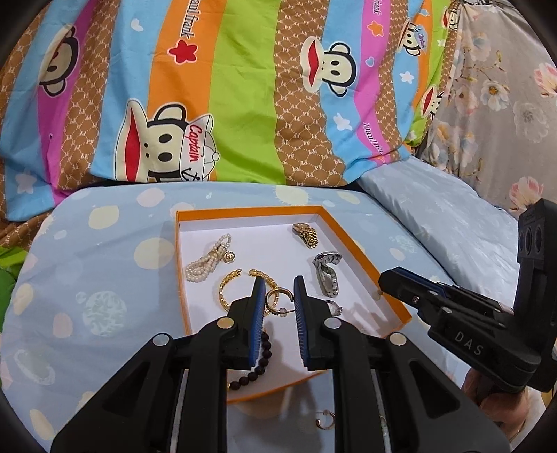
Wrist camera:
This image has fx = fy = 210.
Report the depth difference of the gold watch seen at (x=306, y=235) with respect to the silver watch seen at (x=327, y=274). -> I'd say 5 centimeters.
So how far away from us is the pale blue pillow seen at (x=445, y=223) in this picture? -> I'd say 39 centimeters.
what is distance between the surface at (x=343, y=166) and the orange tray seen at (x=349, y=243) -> About 25 centimeters apart.
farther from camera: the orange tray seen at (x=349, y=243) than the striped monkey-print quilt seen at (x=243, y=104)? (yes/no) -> No.
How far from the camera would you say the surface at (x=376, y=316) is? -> 21 centimeters, roughly.
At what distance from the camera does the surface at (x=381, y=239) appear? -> Somewhere near 34 centimeters.
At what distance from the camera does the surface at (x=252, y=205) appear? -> 32 centimeters from the camera.
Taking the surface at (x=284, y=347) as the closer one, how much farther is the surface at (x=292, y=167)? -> Looks like 27 centimeters.
